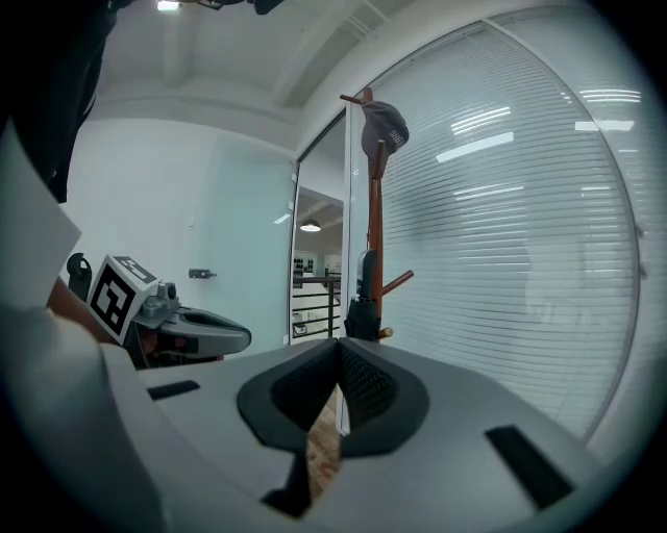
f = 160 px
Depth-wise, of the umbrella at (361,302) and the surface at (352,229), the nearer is the umbrella at (361,302).
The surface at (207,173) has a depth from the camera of 1.05m.
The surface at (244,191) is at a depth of 1.26m.
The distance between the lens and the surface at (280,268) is 1.45m.
